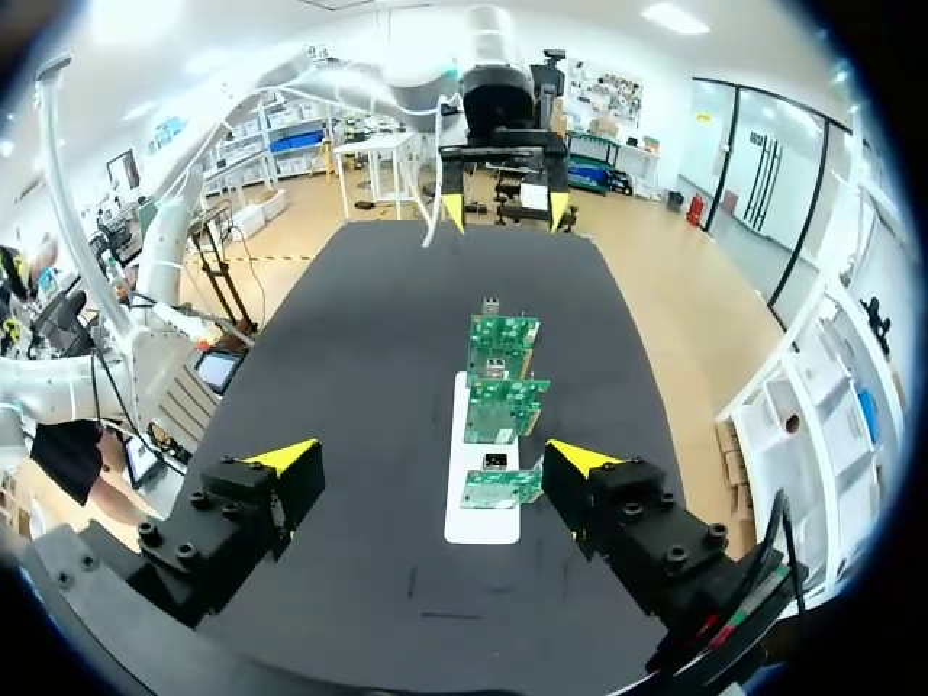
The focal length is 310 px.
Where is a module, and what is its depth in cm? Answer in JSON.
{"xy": [503, 406], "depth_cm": 27.1}
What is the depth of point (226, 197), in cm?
357.8
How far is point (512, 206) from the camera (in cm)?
237.7
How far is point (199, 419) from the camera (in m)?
0.579
